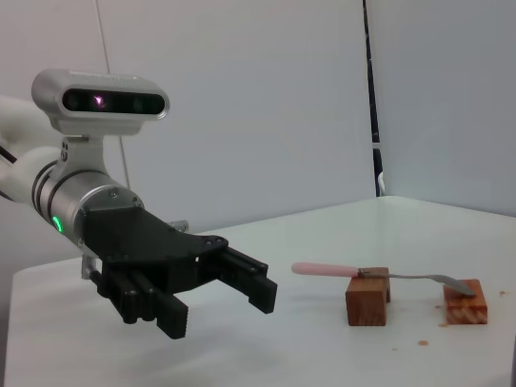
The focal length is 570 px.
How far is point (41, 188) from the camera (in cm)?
43.8
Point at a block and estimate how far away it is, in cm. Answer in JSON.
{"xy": [465, 309], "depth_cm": 44.0}
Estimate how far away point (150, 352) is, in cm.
45.6
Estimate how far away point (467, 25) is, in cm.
75.1
